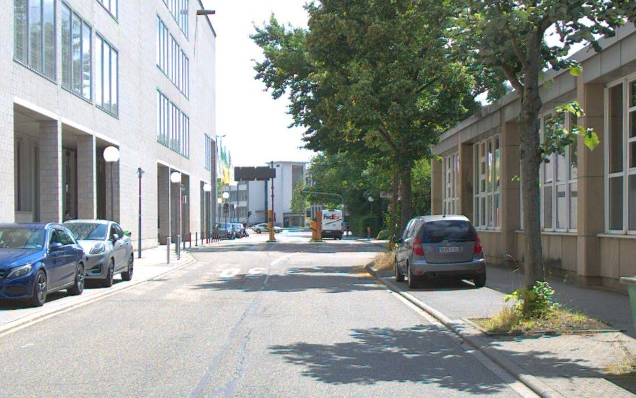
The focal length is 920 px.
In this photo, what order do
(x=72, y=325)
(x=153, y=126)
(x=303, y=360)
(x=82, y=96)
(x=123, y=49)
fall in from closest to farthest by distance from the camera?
1. (x=303, y=360)
2. (x=72, y=325)
3. (x=82, y=96)
4. (x=123, y=49)
5. (x=153, y=126)

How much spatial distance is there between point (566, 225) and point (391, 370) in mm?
14598

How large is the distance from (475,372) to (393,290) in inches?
456

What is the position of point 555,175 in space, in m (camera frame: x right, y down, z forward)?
(6.23, -0.58, 24.19)

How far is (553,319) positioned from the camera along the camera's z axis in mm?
12532

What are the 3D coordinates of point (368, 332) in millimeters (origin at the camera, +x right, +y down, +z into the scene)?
(701, 1764, 12747)

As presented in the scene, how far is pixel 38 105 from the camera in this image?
96.3 feet

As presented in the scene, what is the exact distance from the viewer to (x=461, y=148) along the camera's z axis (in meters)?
35.5

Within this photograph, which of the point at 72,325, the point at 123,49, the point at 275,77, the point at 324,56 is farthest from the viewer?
the point at 275,77

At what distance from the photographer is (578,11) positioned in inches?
450

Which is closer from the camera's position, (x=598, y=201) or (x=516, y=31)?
(x=516, y=31)

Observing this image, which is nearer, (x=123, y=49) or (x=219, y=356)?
(x=219, y=356)

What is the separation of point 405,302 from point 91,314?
5.91 metres

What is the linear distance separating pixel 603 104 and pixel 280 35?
3897 cm

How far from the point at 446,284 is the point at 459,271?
0.94m

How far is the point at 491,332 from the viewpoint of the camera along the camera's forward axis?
1207cm

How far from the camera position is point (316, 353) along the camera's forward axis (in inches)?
419

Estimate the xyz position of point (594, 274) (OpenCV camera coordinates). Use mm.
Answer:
(6049, 1563, 20055)

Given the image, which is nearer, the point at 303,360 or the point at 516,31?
the point at 303,360

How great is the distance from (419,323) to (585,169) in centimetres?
810

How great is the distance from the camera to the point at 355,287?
21.7m

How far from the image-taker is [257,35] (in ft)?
188

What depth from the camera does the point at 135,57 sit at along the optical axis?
46794 mm
